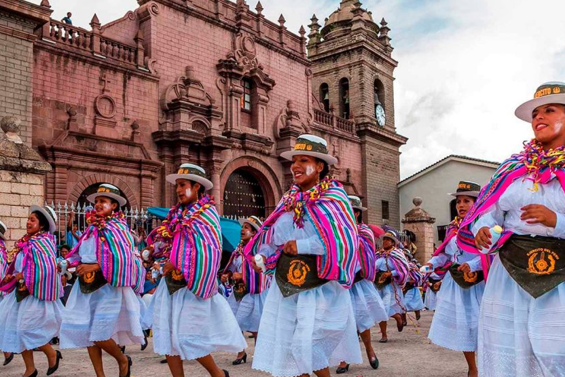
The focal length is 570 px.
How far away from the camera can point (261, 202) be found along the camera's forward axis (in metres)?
23.5

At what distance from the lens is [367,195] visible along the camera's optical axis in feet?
92.5

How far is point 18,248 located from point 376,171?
23843 millimetres

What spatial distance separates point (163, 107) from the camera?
1945cm

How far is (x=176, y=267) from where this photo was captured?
16.9 ft

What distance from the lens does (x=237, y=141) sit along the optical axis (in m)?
21.7

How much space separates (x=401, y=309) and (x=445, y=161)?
74.7ft

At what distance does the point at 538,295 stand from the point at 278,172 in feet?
67.9

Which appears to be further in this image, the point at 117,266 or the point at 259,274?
the point at 259,274

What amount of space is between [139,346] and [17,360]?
6.37 ft

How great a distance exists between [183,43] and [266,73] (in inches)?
174

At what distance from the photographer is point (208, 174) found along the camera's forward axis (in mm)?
20393

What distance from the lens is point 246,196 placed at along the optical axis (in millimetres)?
22812

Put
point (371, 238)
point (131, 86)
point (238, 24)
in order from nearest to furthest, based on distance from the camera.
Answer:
point (371, 238)
point (131, 86)
point (238, 24)

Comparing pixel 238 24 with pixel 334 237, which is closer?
pixel 334 237

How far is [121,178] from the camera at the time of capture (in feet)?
58.6

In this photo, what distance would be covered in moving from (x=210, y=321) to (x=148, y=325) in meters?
4.37

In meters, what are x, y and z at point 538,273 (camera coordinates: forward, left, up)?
(3.16, -1.43, -0.47)

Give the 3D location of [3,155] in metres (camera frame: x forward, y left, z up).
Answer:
(9.85, 4.81, 0.56)

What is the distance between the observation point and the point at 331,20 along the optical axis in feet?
103

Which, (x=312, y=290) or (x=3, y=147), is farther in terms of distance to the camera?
(x=3, y=147)

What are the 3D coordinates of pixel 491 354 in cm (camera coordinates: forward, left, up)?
(324, -119, -95)

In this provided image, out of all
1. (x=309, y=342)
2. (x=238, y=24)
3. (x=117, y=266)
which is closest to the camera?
(x=309, y=342)
